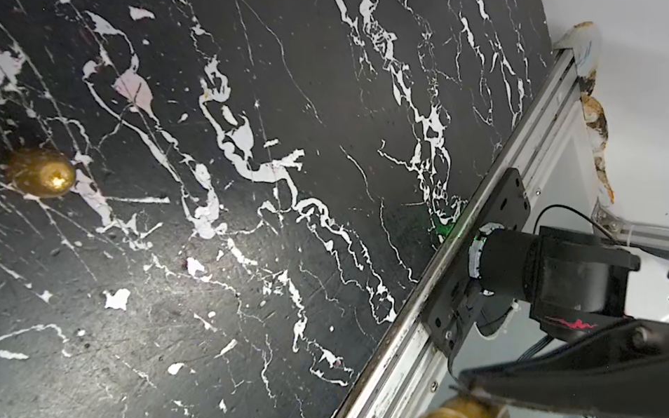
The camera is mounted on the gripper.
Q1. Tell me the distance from the viewpoint to the spot at pixel (602, 90). Measure in centimeters. Round it. Reply in plain English.
A1. 57 cm.

Q2. Report the depth value at the spot at pixel (418, 62). Measure in centimeters. Round it. Reply in plain English.
A2. Its depth is about 38 cm.

Q3. Need to know the nearer one: the spot at pixel (288, 199) or the spot at pixel (511, 7). Reply in plain English.
A3. The spot at pixel (288, 199) is nearer.

Q4. I need the actual distance from the spot at pixel (107, 168) to the spot at pixel (273, 331), not the on-screen one. Measure in centimeters. Round it. Reply in plain English.
A4. Approximately 14 cm.

Q5. Checking: how far is the spot at pixel (273, 331) from my camera right now, in centimeters? Round it. Reply in plain English.
A5. Maybe 33 cm.

Q6. I'd like the distance from the camera to the spot at pixel (107, 168). Measure in centimeters. Round it. Reply in plain English.
A6. 25 cm or so.

Q7. Camera-to-spot at pixel (310, 76) range, in centimeters? Round it. Reply in plain English.
A7. The spot at pixel (310, 76) sits about 32 cm away.

